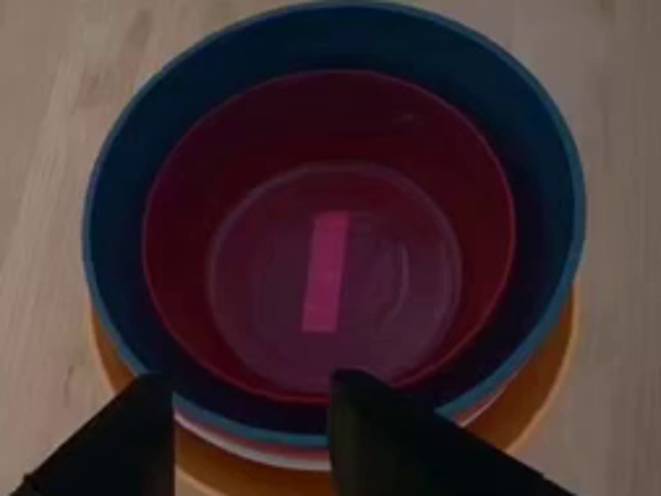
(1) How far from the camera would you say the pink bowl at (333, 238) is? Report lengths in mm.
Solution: 326 mm.
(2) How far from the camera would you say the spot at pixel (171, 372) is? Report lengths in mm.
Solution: 251 mm.
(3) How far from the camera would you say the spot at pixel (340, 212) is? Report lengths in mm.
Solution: 329 mm.
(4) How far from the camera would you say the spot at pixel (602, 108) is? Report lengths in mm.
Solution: 399 mm.
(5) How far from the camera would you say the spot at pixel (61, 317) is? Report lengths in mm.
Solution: 364 mm.
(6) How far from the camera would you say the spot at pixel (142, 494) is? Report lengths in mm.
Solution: 69 mm.
